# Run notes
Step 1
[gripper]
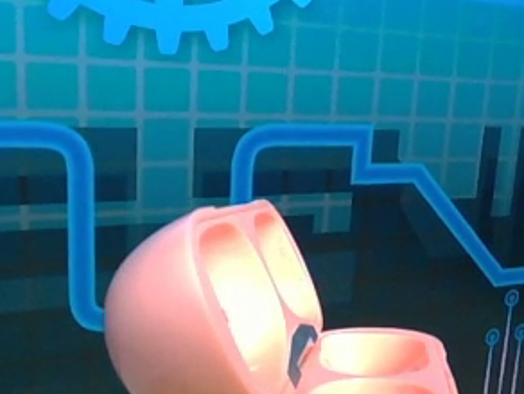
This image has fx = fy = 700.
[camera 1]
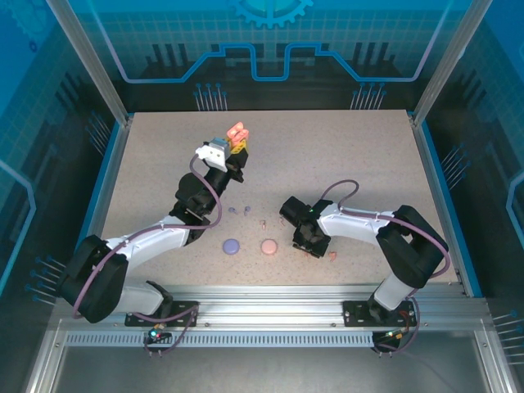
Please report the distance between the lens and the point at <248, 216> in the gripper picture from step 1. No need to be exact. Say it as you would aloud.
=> Nine centimetres.
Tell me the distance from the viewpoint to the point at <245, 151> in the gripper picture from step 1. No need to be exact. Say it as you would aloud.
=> Fifty-four centimetres.
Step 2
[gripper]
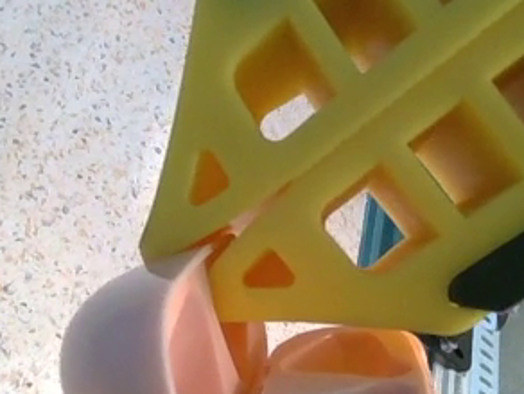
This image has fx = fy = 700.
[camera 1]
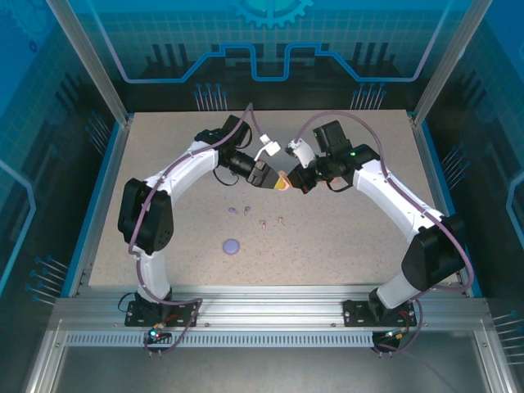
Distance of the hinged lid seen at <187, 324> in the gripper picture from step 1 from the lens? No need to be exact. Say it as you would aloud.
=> Six centimetres.
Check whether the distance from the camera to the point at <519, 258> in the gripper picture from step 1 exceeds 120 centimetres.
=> No.
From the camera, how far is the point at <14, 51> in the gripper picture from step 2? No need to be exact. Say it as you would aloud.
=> Thirty-two centimetres.
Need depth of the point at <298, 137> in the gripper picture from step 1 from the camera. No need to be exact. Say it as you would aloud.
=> Fifty-five centimetres.
